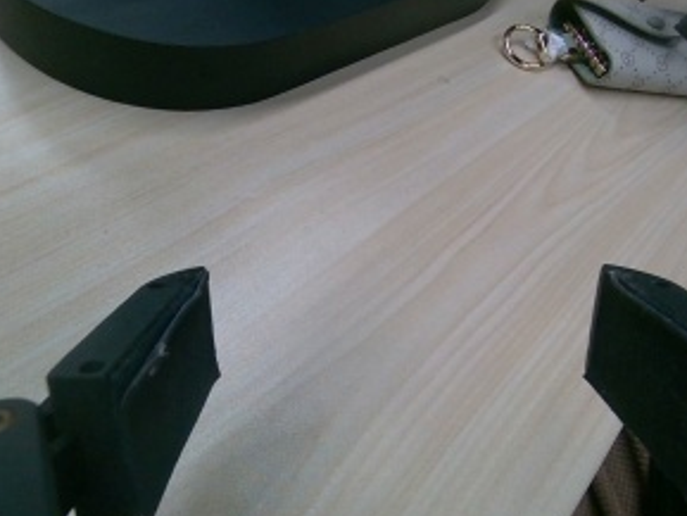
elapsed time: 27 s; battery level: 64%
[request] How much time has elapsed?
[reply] 27 s
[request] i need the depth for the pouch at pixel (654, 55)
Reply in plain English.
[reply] The pouch at pixel (654, 55) is at a depth of 278 millimeters.
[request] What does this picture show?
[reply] Two dark gripper fingers are held over a pale wood-grain surface, with a dark rounded object at the top left and a patterned pouch with a metal ring at the top right.
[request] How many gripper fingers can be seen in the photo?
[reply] There are two gripper fingers.
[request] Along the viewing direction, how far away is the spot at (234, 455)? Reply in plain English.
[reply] The distance from the camera to the spot at (234, 455) is 137 millimeters.
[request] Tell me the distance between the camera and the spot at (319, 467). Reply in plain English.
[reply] The image puts the spot at (319, 467) at a depth of 140 millimeters.
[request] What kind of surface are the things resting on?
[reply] A light wood-grain tabletop
